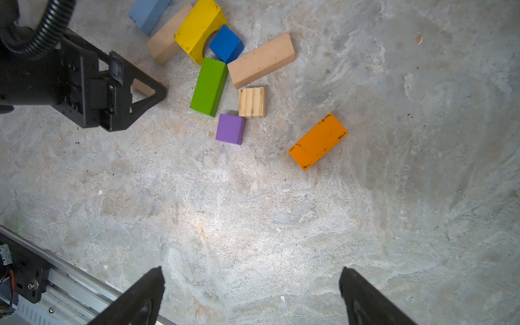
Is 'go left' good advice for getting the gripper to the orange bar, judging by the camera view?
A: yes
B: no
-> B
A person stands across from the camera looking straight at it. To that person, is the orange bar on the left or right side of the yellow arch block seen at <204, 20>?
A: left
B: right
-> A
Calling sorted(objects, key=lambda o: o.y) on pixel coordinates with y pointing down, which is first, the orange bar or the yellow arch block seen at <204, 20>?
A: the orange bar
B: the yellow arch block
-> B
